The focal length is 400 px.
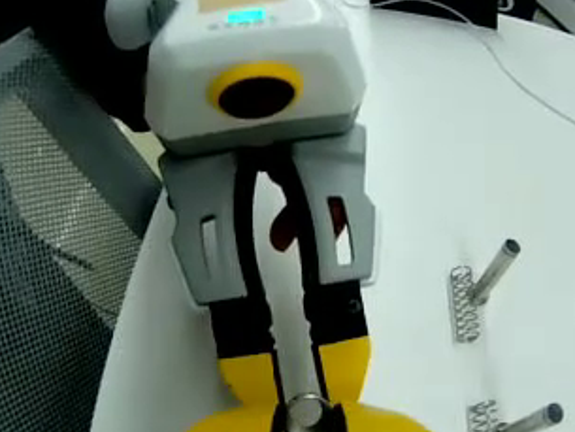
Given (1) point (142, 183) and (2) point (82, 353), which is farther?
(1) point (142, 183)

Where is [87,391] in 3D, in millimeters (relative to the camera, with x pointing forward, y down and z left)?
(239, 124, 144)

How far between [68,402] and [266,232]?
0.617 feet

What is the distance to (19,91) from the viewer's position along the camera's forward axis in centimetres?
20.4

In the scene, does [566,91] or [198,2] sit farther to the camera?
[566,91]

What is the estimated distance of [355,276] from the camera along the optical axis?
147mm

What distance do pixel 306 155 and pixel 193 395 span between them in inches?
5.91

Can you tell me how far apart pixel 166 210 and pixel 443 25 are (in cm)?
52.6

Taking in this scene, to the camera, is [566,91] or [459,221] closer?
[459,221]

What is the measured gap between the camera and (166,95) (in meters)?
0.109

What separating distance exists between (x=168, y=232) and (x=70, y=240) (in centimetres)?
7.3

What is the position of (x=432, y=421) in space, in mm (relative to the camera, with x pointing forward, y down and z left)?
(194, 118, -81)

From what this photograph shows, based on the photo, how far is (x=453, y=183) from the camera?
1.042 feet

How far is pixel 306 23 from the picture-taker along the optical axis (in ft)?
0.316

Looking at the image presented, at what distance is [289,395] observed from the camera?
20.8cm

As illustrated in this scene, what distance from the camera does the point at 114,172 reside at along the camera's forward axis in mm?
280

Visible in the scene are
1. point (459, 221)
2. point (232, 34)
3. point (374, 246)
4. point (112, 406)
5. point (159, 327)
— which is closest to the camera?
point (232, 34)

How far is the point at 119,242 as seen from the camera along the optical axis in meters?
0.296

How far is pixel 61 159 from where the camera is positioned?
0.798 ft

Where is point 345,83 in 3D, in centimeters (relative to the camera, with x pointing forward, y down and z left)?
(11.9, -4.1, -1.8)

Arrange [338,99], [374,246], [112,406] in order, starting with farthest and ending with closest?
[112,406] > [374,246] > [338,99]

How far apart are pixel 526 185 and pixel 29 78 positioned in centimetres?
40.8

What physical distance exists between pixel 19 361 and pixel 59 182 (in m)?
0.122
